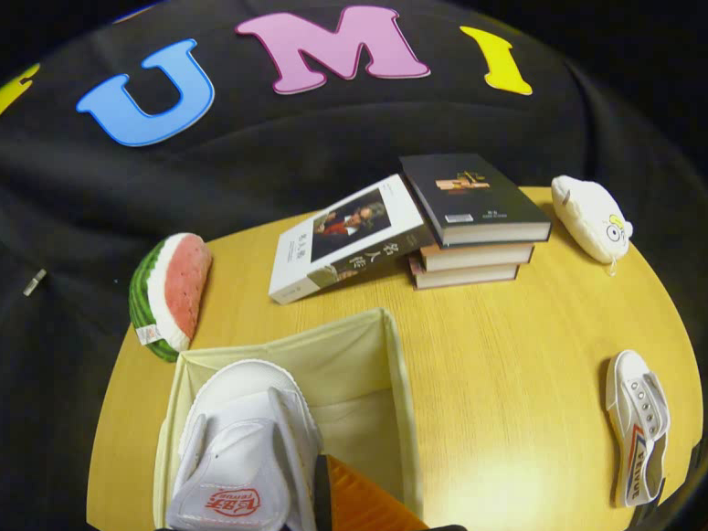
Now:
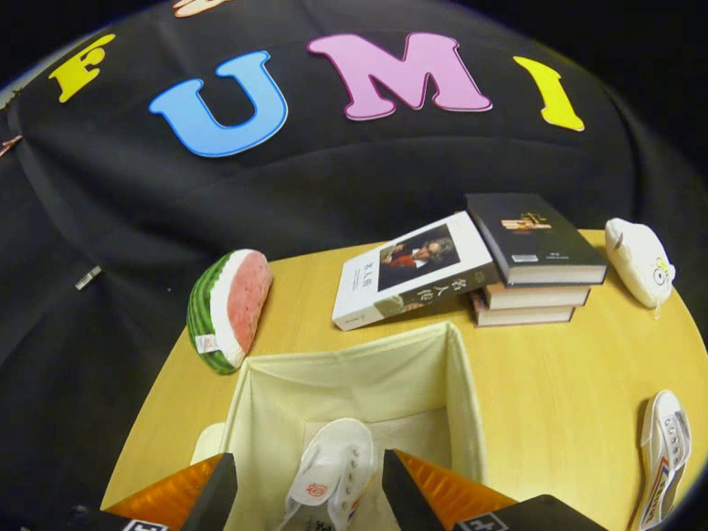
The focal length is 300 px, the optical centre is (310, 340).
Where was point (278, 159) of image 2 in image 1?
[207, 140]
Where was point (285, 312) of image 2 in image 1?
[225, 291]
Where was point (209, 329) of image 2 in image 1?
[150, 319]
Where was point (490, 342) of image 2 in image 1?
[430, 305]
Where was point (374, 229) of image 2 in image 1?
[310, 199]
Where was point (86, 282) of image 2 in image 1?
[33, 287]
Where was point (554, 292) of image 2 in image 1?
[495, 250]
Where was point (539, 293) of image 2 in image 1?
[478, 253]
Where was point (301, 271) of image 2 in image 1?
[239, 247]
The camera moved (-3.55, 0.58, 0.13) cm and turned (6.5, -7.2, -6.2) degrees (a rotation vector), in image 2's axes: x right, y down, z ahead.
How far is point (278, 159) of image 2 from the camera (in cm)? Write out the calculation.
In image 1: (207, 140)
Lens distortion: too large to triangulate
Estimated depth ≈ 55.9 cm
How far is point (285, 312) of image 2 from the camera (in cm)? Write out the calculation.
In image 1: (225, 291)
Lens distortion: too large to triangulate
Estimated depth ≈ 59.6 cm
